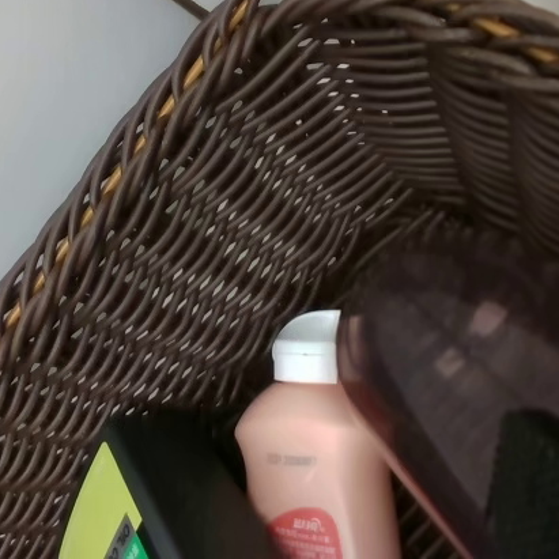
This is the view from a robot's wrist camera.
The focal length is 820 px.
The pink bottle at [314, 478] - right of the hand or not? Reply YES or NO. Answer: YES
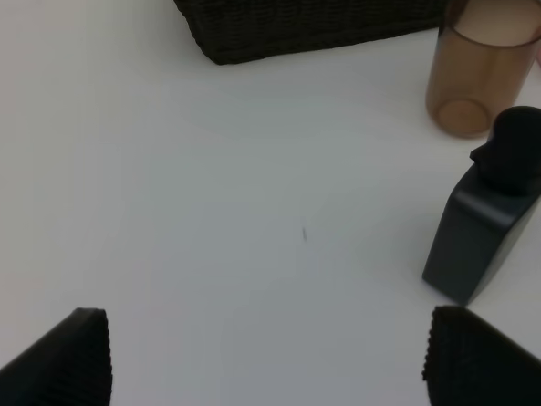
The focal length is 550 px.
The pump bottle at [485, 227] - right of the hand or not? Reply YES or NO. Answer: YES
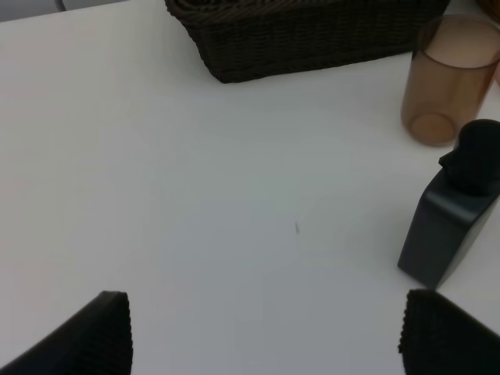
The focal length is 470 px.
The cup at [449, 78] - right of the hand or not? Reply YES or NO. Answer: YES
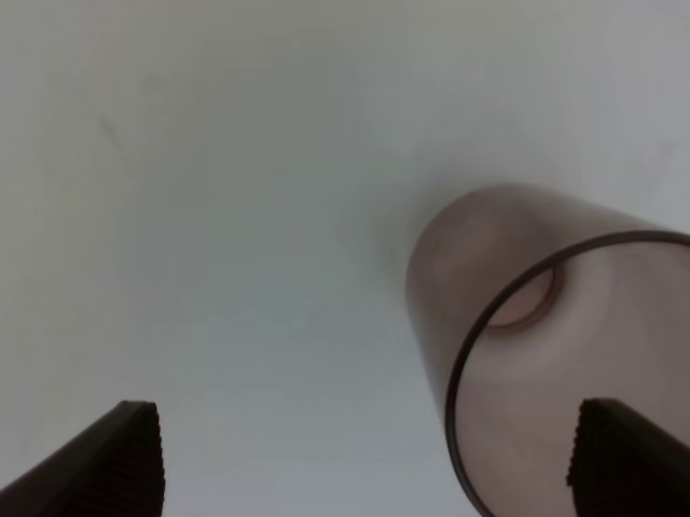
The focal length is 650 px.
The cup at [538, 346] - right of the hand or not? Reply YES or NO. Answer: YES
